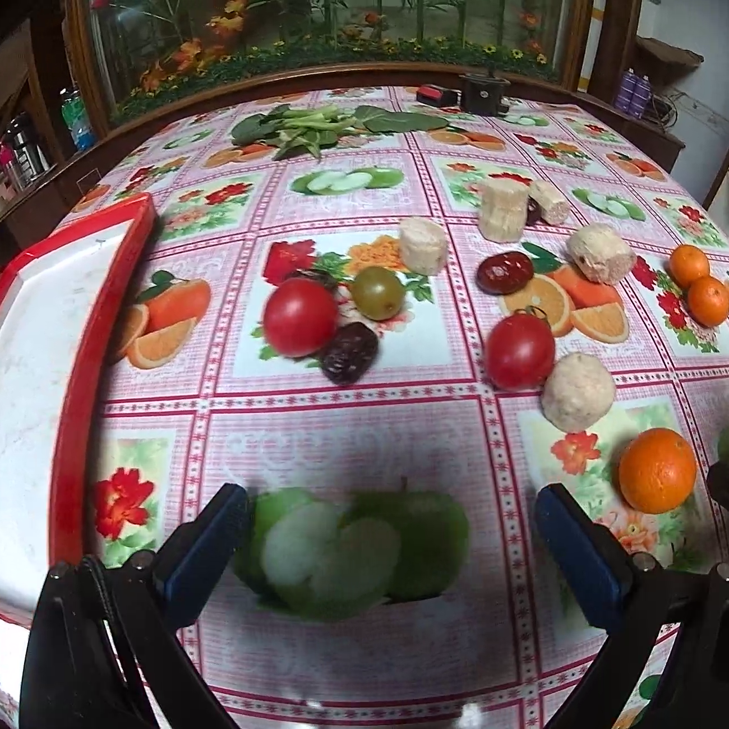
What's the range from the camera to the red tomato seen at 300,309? 0.128 m.
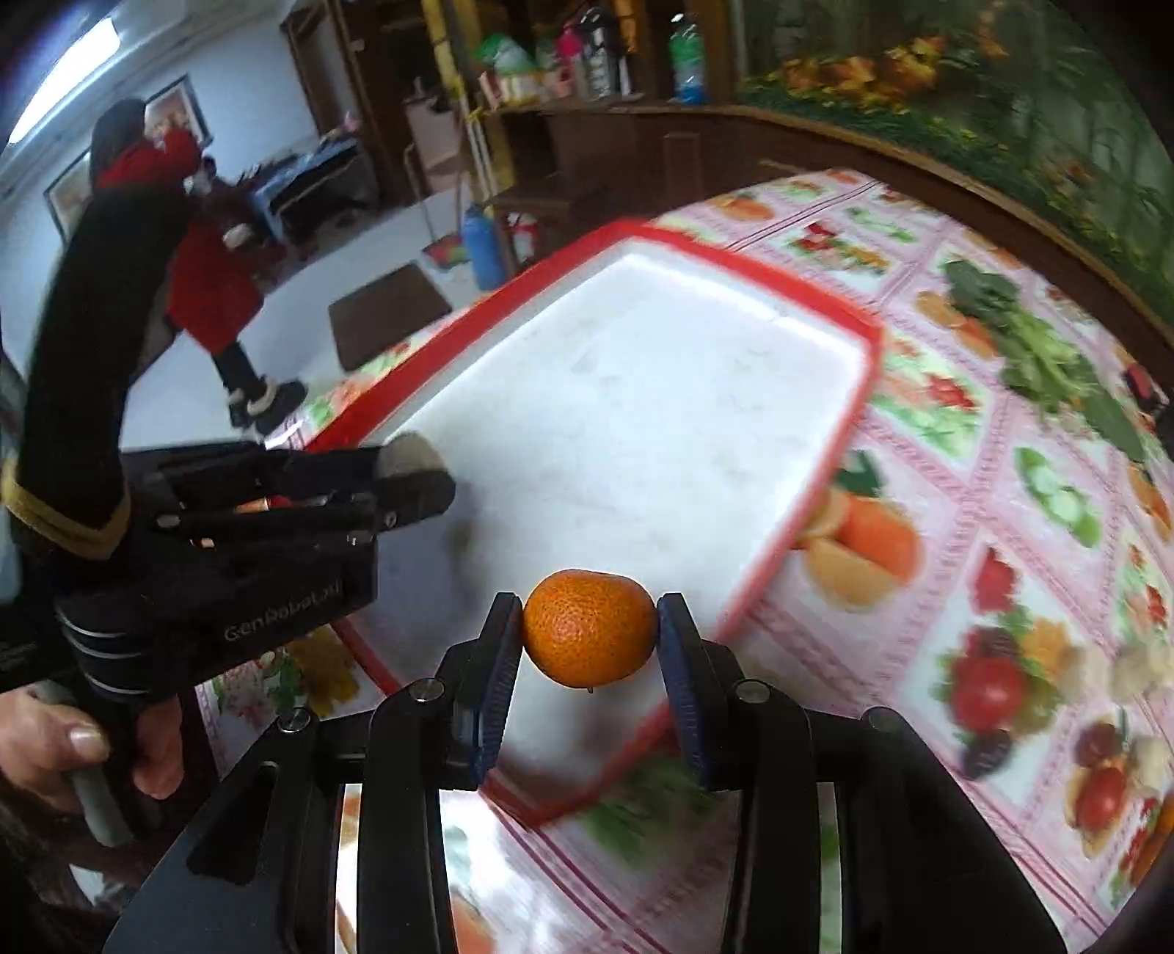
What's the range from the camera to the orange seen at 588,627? 0.103 m.
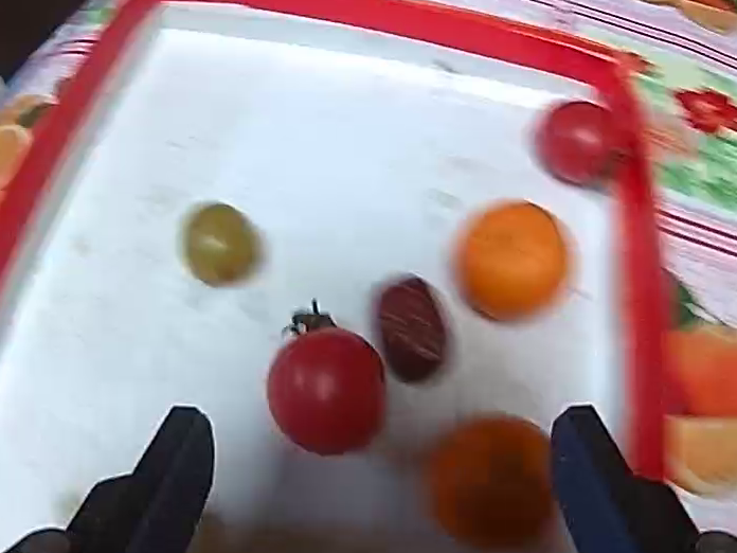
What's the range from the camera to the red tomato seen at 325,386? 0.161 m.
